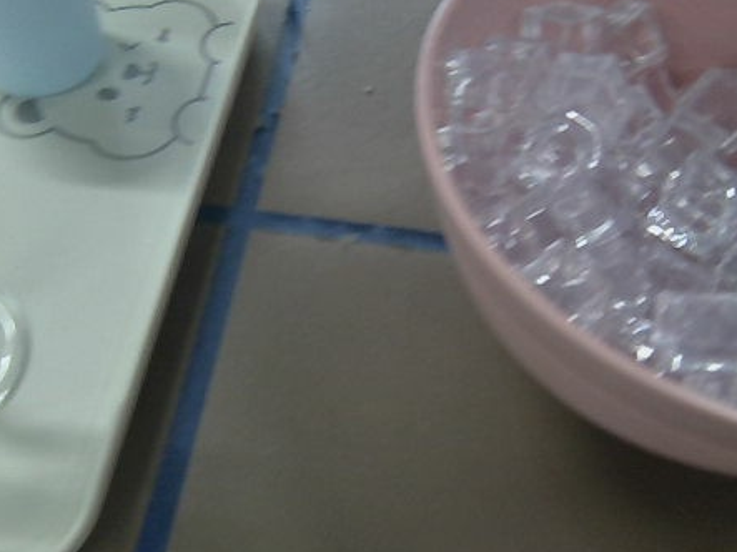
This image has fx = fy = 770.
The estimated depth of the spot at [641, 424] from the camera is 196 mm.
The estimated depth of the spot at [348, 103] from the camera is 348 mm.
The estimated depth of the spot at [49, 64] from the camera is 334 mm.
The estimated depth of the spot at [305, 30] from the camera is 375 mm.
